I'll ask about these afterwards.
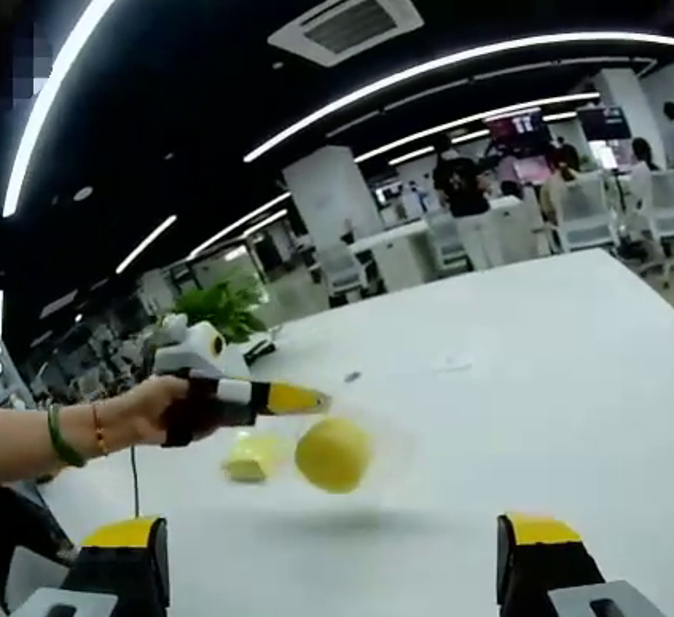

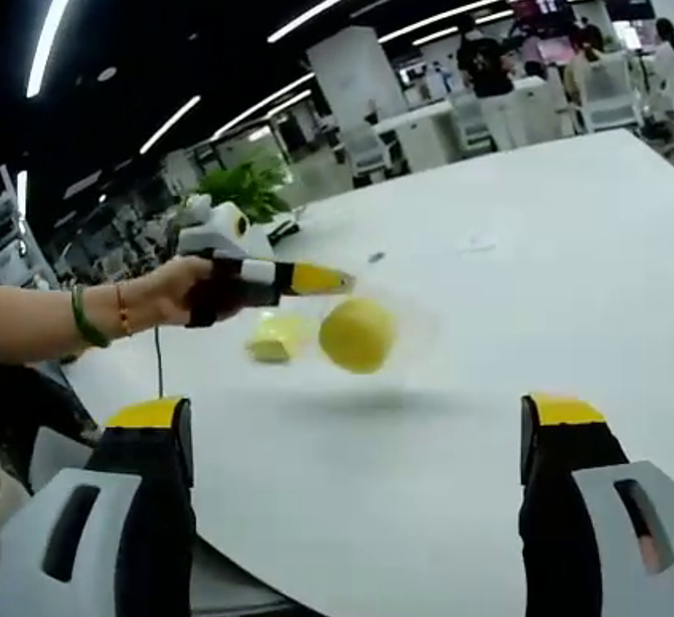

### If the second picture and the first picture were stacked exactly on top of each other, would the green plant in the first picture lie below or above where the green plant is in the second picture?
below

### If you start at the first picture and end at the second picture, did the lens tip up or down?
down

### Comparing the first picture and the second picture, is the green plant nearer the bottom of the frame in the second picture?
no

